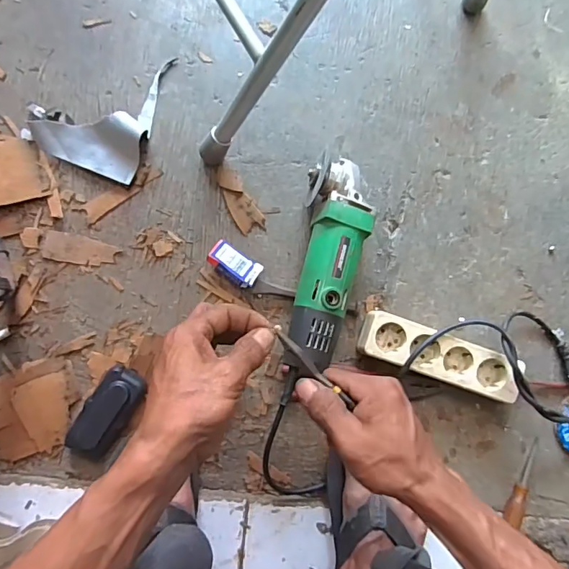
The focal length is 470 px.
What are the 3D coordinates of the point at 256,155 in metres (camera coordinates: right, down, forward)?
(-0.036, -0.165, 0.599)

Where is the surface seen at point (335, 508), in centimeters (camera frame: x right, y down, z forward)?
(6.1, 26.7, 55.9)

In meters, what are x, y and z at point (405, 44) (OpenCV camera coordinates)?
(0.163, -0.324, 0.629)

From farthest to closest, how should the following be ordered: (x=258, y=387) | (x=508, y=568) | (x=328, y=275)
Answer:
(x=258, y=387), (x=328, y=275), (x=508, y=568)

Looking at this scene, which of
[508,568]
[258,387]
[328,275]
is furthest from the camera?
[258,387]

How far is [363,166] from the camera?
2.003 ft

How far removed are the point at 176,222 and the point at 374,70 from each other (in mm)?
331

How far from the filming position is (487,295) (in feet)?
2.02

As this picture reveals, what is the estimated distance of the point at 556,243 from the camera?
62.6cm

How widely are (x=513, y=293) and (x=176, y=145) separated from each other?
0.48m

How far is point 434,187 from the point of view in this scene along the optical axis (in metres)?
0.62

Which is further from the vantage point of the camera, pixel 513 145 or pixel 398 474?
pixel 513 145

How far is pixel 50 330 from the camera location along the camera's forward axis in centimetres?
56.7

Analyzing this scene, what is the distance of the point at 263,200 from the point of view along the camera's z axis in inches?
23.50

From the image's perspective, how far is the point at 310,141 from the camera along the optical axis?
604 millimetres

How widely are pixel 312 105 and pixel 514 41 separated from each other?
0.30 m

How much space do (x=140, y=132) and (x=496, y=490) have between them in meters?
0.63

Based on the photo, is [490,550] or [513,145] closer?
[490,550]

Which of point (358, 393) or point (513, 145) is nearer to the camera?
point (358, 393)

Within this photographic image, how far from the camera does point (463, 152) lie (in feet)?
2.05

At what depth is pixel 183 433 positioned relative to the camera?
310 millimetres

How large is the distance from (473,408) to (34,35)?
2.400 feet

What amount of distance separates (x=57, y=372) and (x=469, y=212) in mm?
557
